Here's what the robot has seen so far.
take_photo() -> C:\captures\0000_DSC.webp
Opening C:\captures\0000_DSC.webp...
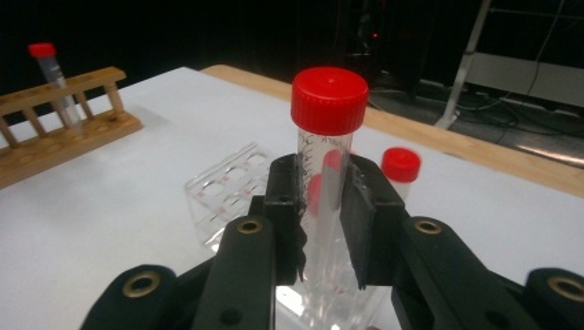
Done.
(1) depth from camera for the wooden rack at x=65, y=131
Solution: Approximately 40.8 centimetres.
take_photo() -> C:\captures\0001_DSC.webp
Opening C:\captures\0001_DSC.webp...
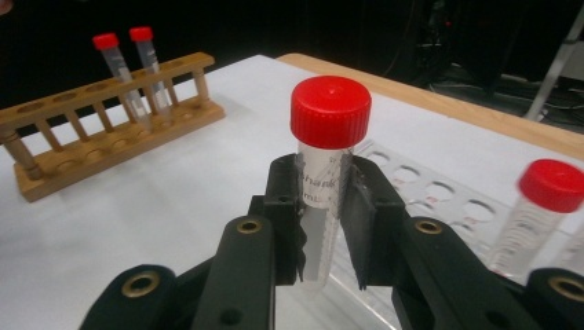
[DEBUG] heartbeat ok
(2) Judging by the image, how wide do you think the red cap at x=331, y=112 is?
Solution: Approximately 1.6 centimetres.
